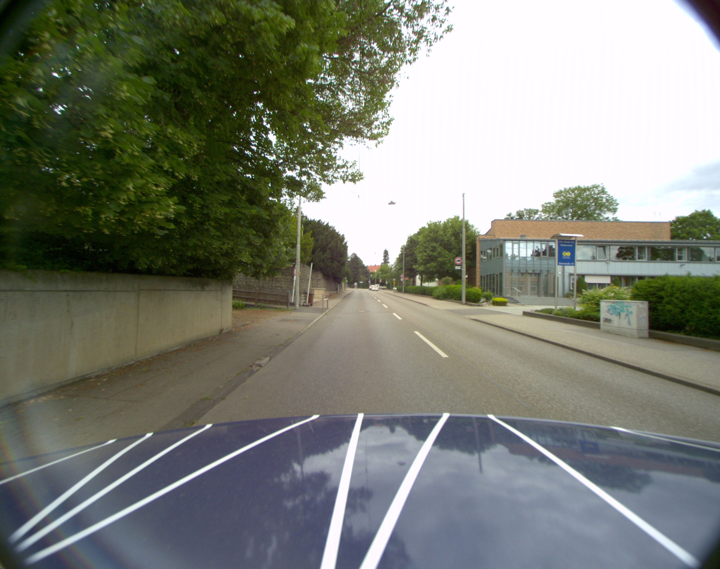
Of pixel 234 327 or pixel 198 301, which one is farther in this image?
pixel 234 327

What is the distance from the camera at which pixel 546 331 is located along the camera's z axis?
346 inches

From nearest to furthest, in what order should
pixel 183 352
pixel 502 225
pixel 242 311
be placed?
pixel 183 352 < pixel 242 311 < pixel 502 225

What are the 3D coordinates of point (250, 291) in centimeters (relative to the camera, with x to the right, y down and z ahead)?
(-666, 26, 1525)

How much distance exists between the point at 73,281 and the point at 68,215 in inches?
81.5

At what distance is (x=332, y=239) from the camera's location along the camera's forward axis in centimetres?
2892

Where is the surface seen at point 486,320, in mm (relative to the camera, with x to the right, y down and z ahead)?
(5683, 1503, 11447)

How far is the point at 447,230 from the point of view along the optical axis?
33593mm

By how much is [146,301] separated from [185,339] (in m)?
1.43

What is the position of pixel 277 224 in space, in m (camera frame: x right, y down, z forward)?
(-1.84, -1.38, 5.57)

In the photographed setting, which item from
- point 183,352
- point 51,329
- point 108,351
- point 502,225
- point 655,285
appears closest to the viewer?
point 51,329

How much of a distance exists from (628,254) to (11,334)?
40.1 meters

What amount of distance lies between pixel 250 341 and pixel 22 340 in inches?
179

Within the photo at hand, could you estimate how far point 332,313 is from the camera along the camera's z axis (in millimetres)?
15042

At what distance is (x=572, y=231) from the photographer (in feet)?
98.1

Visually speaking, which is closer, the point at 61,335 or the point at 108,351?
the point at 61,335

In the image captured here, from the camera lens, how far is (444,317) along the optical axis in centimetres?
1257

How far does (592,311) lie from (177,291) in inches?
541

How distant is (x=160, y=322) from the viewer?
4979mm

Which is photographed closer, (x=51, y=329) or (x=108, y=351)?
(x=51, y=329)

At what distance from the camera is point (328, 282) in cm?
3165

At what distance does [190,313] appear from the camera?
19.2 ft

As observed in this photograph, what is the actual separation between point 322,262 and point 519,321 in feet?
66.2
